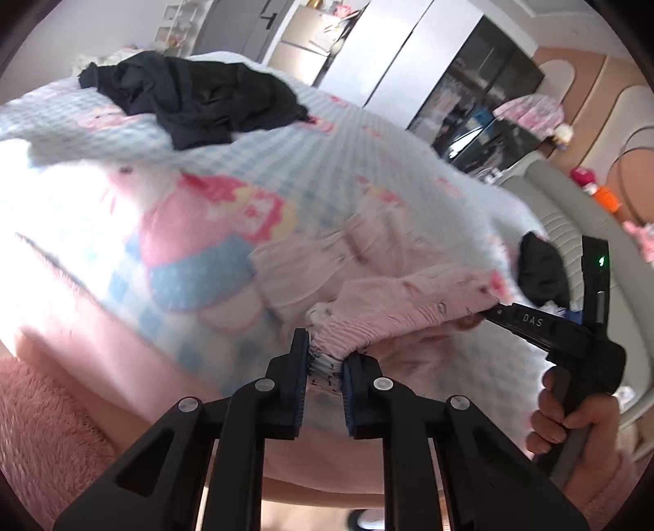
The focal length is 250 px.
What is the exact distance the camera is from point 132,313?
0.101 m

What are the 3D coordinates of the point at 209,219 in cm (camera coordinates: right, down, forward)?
(-6.8, -3.1, 14.2)

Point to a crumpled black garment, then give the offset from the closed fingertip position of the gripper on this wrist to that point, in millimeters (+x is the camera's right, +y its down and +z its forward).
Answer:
(196,98), offset (-216, -335, 193)

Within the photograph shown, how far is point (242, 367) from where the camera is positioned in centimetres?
12.1

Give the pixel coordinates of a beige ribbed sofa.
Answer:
[572,221]

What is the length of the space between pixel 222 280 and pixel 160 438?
9.1cm

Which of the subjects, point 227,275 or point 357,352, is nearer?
point 357,352

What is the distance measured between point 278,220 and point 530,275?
0.692 meters

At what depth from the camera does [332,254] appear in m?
0.228

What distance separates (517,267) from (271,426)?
81.8 cm

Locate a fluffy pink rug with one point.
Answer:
(45,421)

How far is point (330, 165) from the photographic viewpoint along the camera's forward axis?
0.428 metres

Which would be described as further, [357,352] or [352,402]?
[357,352]

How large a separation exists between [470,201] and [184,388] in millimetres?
1053

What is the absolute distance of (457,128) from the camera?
1661 mm

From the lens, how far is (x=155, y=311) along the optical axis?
10.5cm

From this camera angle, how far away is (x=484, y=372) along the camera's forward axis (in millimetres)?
232

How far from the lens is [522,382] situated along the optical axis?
0.255 meters

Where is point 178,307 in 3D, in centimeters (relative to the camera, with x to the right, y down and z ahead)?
(-7.1, 1.8, 11.0)

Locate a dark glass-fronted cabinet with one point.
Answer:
[491, 102]

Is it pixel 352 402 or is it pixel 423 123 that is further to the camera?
pixel 423 123

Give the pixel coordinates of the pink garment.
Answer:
(413, 304)
